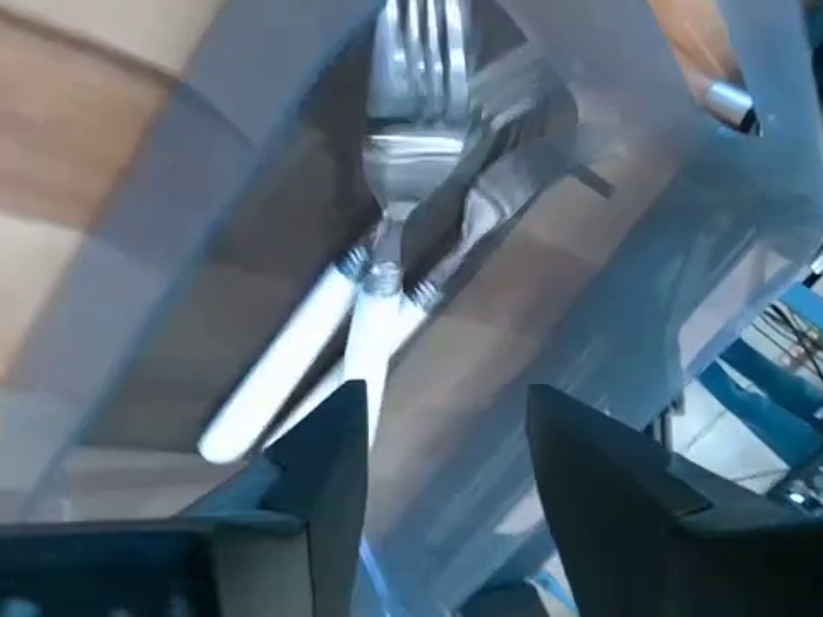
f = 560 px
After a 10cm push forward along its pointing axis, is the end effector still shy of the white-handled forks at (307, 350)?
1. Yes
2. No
2.
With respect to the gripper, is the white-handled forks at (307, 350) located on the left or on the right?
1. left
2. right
1.
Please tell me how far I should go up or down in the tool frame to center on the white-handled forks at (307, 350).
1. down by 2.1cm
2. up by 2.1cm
1.
